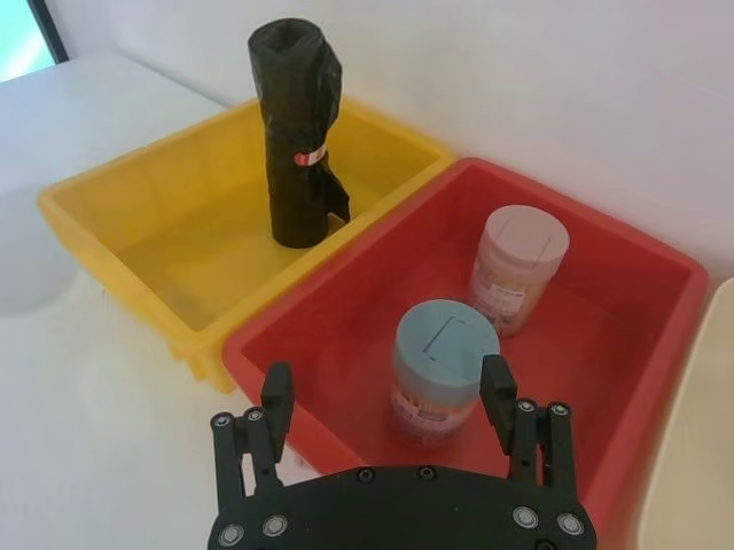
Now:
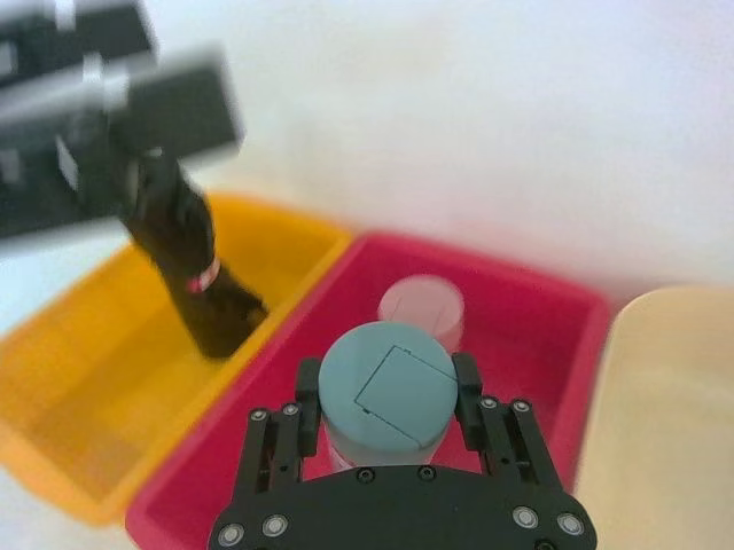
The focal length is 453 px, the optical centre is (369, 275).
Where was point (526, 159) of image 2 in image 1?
[675, 110]
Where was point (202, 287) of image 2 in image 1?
[309, 161]
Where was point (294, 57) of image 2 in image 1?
out of view
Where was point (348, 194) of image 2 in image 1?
[459, 114]
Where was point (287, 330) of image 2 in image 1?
[387, 224]
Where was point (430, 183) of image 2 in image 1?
[555, 118]
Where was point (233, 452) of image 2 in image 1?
[315, 325]
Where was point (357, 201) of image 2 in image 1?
[466, 123]
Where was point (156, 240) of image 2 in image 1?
[288, 98]
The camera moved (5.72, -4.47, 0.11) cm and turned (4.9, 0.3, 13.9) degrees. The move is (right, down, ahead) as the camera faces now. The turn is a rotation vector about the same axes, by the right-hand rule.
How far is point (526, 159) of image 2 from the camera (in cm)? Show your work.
In image 1: (675, 110)
Lens distortion: small
Corrected for the turn = (675, 110) rotated by (-4.9, -0.3, -13.9) degrees = (619, 88)
Shift in x = 619 - 526 = 93 px
Pixels from centre = 619 - 369 = 250 px
Depth = (focal length × move right - pixels from centre × move ahead) / shift = (453 × 5.72 - 250 × 0.11) / 93 = (2591.16 - 27.5) / 93 = 2563.66 / 93 = 27.6 cm
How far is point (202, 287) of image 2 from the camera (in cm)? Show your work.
In image 1: (309, 161)
Lens distortion: small
Corrected for the turn = (309, 161) rotated by (-4.9, -0.3, -13.9) degrees = (287, 219)
Shift in x = 287 - 202 = 85 px
Pixels from centre = 287 - 369 = -82 px
Depth = (focal length × move right - pixels from centre × move ahead) / shift = (453 × 5.72 - (-82) × 0.11) / 85 = (2591.16 - (-9.02)) / 85 = 2600.18 / 85 = 30.6 cm
